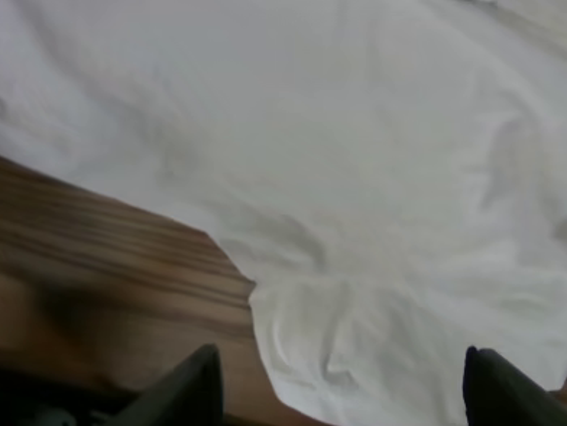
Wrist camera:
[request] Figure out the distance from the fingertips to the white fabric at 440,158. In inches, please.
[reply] Straight-line range from the fingertips to the white fabric at 440,158: 8 in.
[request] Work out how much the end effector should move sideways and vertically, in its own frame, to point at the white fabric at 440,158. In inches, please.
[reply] The sideways and vertical offset from the gripper's axis to the white fabric at 440,158 is 2 in right and 1 in down.
